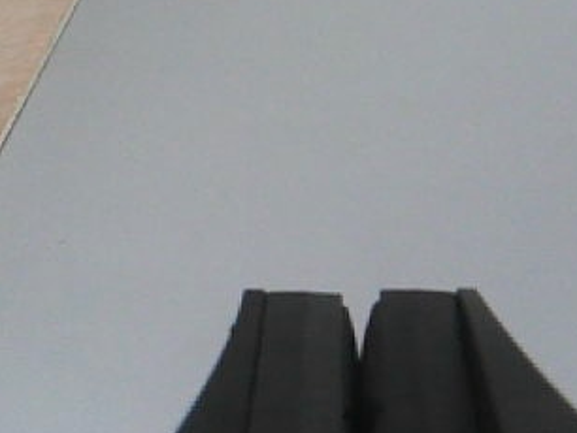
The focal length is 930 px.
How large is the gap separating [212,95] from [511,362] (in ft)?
5.233

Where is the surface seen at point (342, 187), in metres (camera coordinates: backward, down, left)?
(-1.488, -0.046, -0.086)

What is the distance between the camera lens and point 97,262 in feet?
4.595

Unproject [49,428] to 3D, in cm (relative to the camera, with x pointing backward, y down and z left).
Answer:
(-119.8, 25.2, 28.5)

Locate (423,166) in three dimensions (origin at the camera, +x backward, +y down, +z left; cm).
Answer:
(-151.3, -8.0, -22.0)

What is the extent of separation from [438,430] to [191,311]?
3.967 feet

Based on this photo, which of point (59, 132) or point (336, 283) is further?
point (59, 132)

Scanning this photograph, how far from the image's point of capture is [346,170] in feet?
4.982

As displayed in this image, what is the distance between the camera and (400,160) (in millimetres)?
1525

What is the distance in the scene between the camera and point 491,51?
5.737ft

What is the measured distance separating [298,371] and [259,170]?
4.621 ft

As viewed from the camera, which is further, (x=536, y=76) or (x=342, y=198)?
(x=536, y=76)

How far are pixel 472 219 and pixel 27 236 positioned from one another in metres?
0.669

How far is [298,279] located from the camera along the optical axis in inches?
51.96

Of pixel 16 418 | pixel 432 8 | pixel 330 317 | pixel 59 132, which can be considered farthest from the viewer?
pixel 432 8

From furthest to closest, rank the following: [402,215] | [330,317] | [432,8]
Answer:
[432,8]
[402,215]
[330,317]

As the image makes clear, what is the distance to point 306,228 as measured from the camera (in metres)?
1.423

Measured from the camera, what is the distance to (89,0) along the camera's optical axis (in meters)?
1.970

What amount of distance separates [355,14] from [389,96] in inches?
11.76

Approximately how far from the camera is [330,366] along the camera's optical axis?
13.1 centimetres

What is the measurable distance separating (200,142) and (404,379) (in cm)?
148.3

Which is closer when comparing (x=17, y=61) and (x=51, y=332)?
(x=51, y=332)

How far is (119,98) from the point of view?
1709mm
